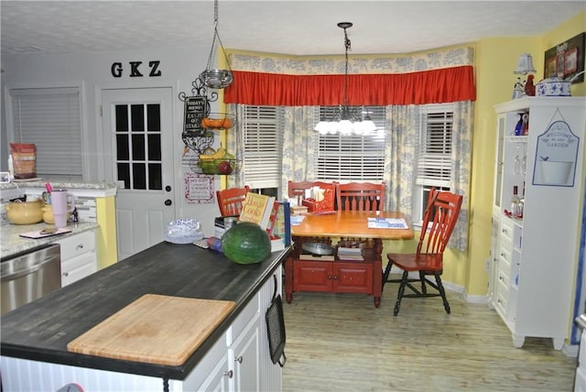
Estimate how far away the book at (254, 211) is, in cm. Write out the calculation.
Opposite edges: (272, 197), (264, 230)
Actual size ≈ 17.1 cm
Apparent size = sqrt((272 - 264)^2 + (230 - 197)^2) = 34 px
Focal length ≈ 460 px
Depth = focal length * actual size / apparent size = 460 * 17.1 / 34 = 231.4 cm
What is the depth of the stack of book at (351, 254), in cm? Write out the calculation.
Opposite edges: (336, 253), (362, 255)
Actual size ≈ 23.3 cm
Apparent size = sqrt((362 - 336)^2 + (255 - 253)^2) = 26 px
Depth = focal length * actual size / apparent size = 460 * 23.3 / 26 = 412.2 cm
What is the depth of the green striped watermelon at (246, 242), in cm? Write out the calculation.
Opposite edges: (221, 243), (271, 243)
Actual size ≈ 22.9 cm
Apparent size = 271 - 221 = 50 px
Depth = focal length * actual size / apparent size = 460 * 22.9 / 50 = 210.7 cm
